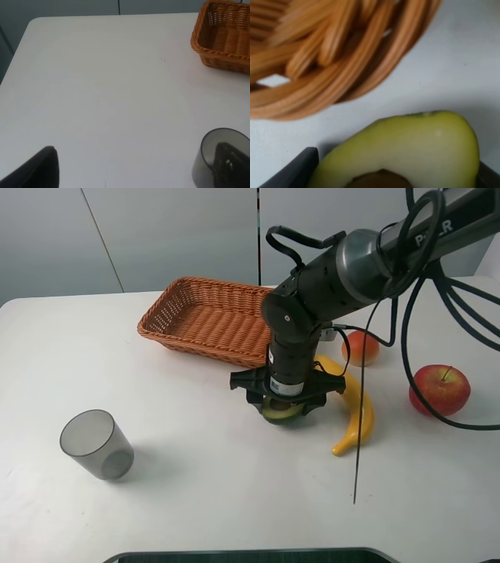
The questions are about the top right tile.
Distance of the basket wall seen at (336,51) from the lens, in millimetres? Approximately 41 millimeters.
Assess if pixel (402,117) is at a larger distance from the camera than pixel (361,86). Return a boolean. True
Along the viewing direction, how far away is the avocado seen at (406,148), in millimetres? Approximately 84 millimeters.
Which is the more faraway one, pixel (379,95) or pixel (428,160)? Pixel (379,95).
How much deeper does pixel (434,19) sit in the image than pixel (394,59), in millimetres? Approximately 64 millimeters.
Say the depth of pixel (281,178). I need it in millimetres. Approximately 89 millimeters.
